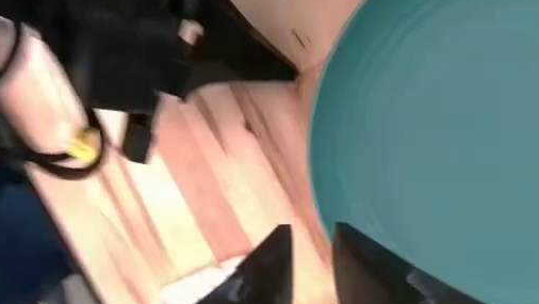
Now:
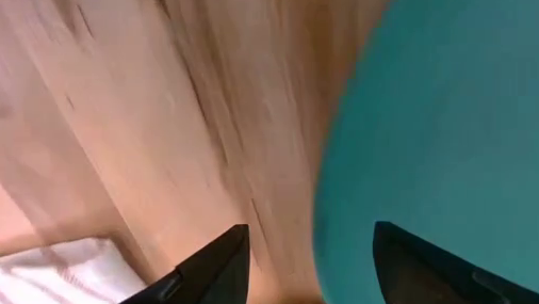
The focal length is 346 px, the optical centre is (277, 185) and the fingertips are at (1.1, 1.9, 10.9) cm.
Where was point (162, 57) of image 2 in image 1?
[259, 157]
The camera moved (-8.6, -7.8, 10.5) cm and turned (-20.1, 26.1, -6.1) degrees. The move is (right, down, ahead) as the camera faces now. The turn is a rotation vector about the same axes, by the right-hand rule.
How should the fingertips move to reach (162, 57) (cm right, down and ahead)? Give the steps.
Match in image 1: (259, 157)
Lens distortion: small
With the camera's turn undone = (259, 157) rotated by (20.1, -26.1, 6.1) degrees = (83, -4)
Parallax in x = 83 - 162 = -79 px
Pixels from centre = 83 - 277 = -194 px
Depth = (focal length * move right - pixels from centre * move ahead) / parallax = (346 * (-8.6) - (-194) * 10.5) / (-79) = (-2975.6 - (-2037)) / (-79) = -938.6 / (-79) = 11.9 cm
Right of the camera = (x - centre x) * depth / focal length = (162 - 277) * 11.9 / 346 = -4.0 cm
Down from the camera = (y - centre y) * depth / focal length = (57 - 185) * 11.9 / 346 = -4.4 cm
Offset = (right, down, depth) - fingertips = (-4.0, -4.4, 11.9) - (1.1, 1.9, 10.9) = (-5.1, -6.3, 1.0) cm
Between the fingers? no
